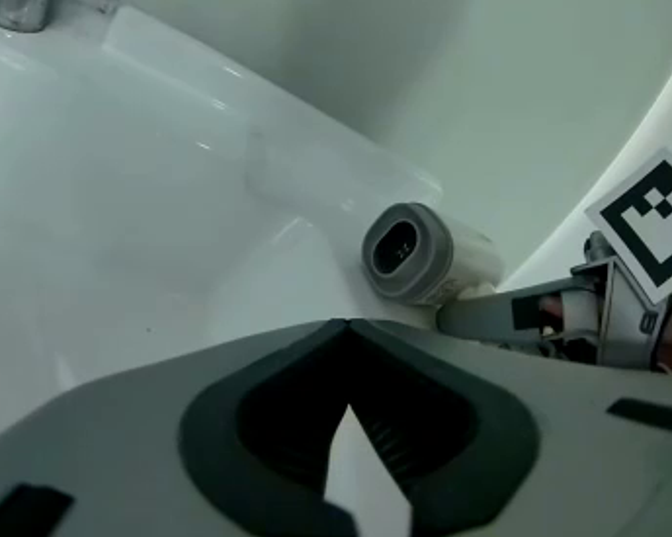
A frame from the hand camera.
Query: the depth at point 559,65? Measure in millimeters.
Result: Approximately 395 mm.
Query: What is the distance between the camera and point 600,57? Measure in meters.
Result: Approximately 0.385 m.
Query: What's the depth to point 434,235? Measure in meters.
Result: Approximately 0.181 m.
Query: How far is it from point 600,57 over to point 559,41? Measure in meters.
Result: Approximately 0.148 m.
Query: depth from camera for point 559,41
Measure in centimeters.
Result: Approximately 35.9 cm.
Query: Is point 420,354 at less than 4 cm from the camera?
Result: No.
